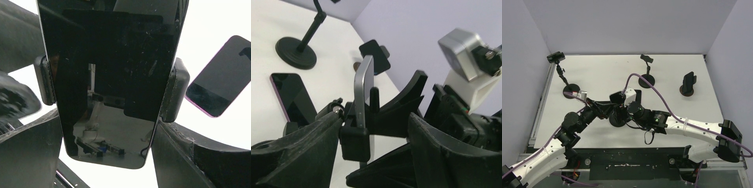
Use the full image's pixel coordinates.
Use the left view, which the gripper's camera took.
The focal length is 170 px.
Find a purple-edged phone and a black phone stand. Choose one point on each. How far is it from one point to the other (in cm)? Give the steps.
Purple-edged phone: pixel (227, 76), depth ≈ 29.1 cm
Black phone stand: pixel (175, 90), depth ≈ 9.5 cm
Difference in the image plane ≈ 17.0 cm
Depth difference = 29.1 - 9.5 = 19.6 cm
Distance = sqrt(difference in the image plane^2 + depth difference^2) = sqrt(17.0^2 + 19.6^2) = 25.9 cm
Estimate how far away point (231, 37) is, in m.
0.304
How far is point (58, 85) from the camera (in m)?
0.106
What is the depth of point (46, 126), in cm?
10.3
